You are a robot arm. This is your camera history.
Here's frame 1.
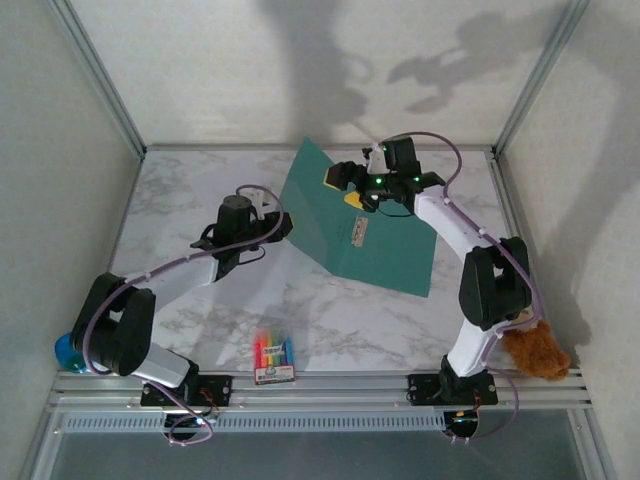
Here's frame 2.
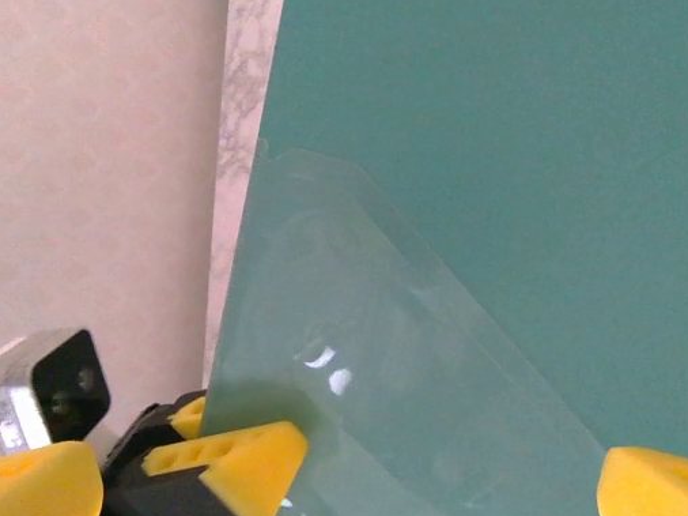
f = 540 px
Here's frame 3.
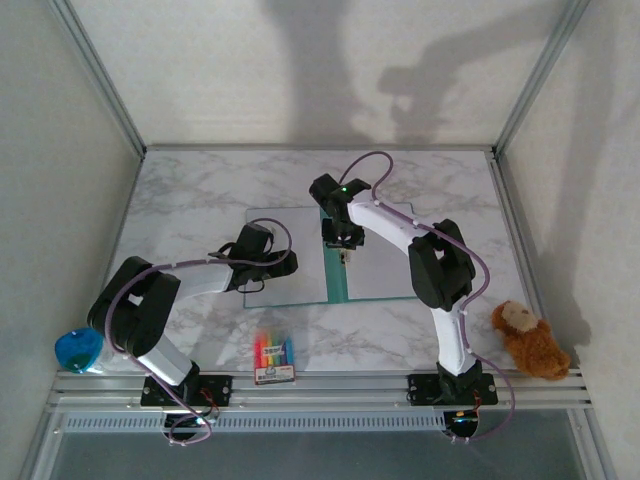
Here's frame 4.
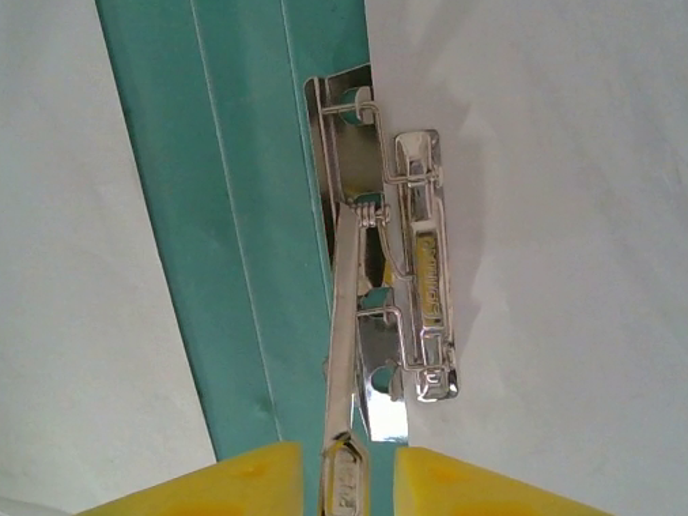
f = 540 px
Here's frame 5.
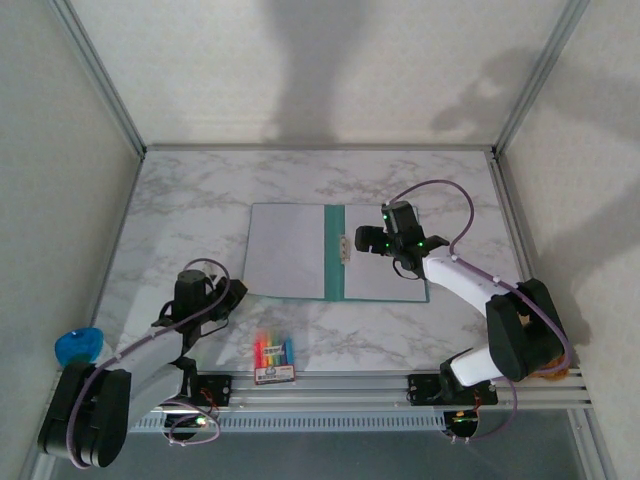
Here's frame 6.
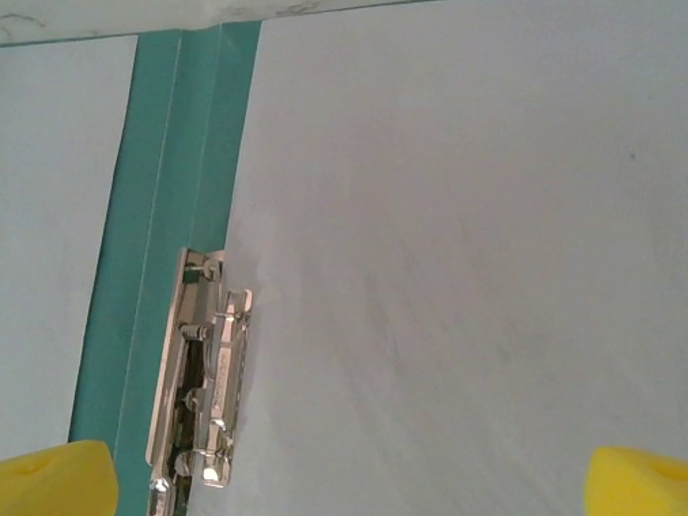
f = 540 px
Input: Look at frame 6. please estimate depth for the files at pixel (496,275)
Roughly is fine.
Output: 7 inches
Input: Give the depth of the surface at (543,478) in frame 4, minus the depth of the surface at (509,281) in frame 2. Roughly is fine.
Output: -2 inches
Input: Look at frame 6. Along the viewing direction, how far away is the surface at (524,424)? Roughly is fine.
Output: 7 inches
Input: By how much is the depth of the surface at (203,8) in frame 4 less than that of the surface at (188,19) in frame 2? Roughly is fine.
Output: 23 inches
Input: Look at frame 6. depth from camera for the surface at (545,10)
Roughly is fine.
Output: 8 inches
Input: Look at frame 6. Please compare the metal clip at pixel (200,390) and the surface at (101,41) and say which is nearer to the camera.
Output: the metal clip at pixel (200,390)
